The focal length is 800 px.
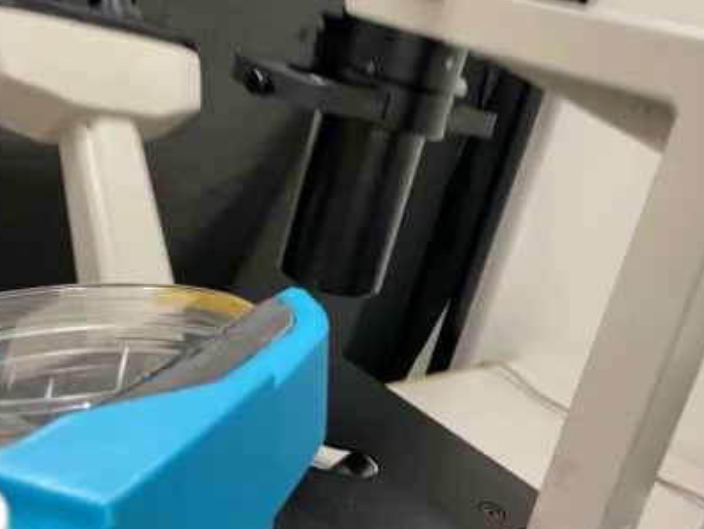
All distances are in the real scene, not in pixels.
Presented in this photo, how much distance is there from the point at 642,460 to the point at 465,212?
2.223ft

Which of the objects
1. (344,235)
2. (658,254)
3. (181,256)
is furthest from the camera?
(181,256)

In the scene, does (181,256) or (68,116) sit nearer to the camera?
(68,116)

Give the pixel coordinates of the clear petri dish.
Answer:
(11, 350)

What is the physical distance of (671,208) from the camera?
0.23 m

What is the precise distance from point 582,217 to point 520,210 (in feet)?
0.27

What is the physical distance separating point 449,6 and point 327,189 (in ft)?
0.29

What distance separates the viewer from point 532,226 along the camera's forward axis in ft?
3.08

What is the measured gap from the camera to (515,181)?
944 millimetres

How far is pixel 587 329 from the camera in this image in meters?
0.90

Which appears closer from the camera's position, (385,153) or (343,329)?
(385,153)

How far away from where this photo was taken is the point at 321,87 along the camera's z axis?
0.967ft

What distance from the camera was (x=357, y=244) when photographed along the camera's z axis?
1.084ft

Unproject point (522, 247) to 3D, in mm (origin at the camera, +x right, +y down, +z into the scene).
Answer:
(204, -20, 949)

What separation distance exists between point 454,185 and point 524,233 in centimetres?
10.5

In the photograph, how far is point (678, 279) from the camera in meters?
0.23

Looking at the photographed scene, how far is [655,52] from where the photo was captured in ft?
0.77

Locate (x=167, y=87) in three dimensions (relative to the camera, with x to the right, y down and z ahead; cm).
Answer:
(-10.1, -9.7, 44.4)
